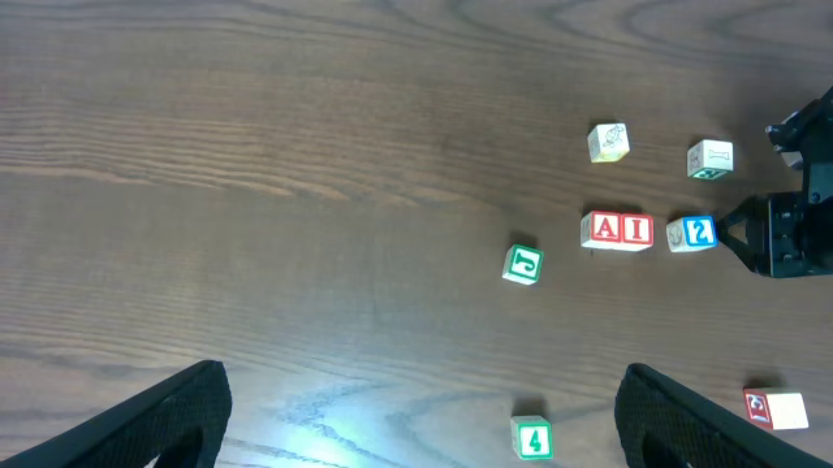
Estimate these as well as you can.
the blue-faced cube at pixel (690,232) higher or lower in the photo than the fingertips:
Higher
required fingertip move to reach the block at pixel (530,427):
Right 0.10 meters, down 0.24 meters, forward 0.19 meters
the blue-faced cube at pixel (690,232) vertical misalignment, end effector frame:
Down 0.10 meters
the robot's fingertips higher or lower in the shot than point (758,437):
Higher
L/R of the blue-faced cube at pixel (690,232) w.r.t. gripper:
Right
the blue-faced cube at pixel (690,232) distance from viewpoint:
0.40 meters
